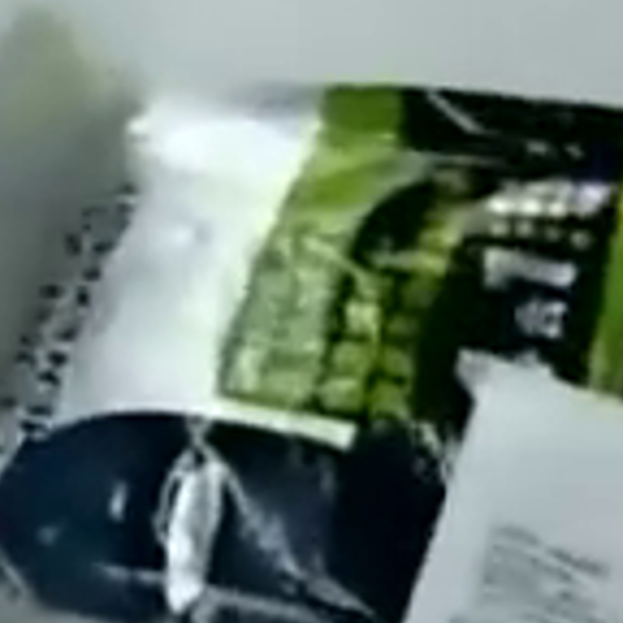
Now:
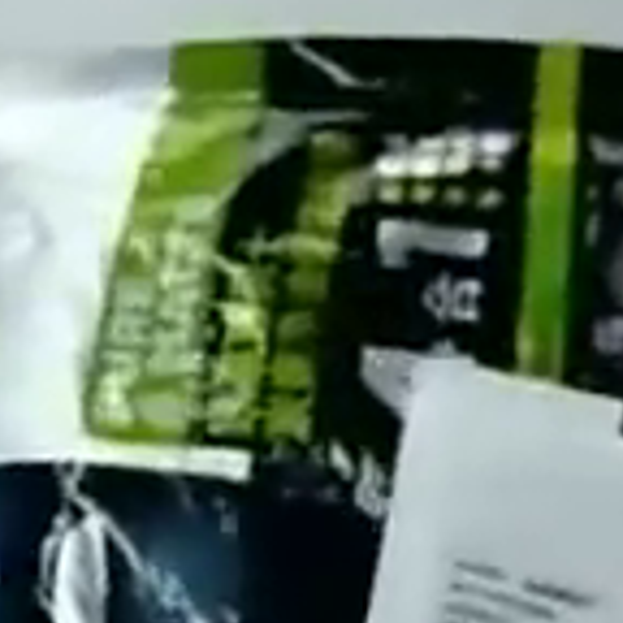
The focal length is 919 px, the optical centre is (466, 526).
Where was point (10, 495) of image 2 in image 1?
[143, 439]
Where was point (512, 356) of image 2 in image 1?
[585, 370]
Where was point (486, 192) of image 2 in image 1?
[579, 233]
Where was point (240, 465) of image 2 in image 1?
[344, 434]
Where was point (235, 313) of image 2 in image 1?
[356, 310]
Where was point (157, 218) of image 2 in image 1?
[300, 225]
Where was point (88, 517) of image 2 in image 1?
[209, 464]
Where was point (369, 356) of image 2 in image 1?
[464, 357]
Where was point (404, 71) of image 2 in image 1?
[521, 125]
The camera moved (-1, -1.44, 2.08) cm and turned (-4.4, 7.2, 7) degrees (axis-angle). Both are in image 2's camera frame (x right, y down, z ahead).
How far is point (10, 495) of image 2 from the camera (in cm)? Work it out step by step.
Match in image 1: (143, 439)
Lens distortion: too large to triangulate
Depth ~ 12.9 cm
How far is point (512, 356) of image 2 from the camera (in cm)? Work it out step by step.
Match in image 1: (585, 370)
Lens distortion: small
Without the rotation = (585, 370) rotated by (4.4, -7.2, -7) degrees = (446, 291)
Parallax in x = 446 - 512 = -66 px
Pixels from centre = 446 - 466 = -20 px
Depth = (focal length * move right - pixels from centre * move ahead) / parallax = (919 * (-1) - (-20) * 2.08) / (-66) = (-919 - (-41.6)) / (-66) = -877.4 / (-66) = 13.3 cm
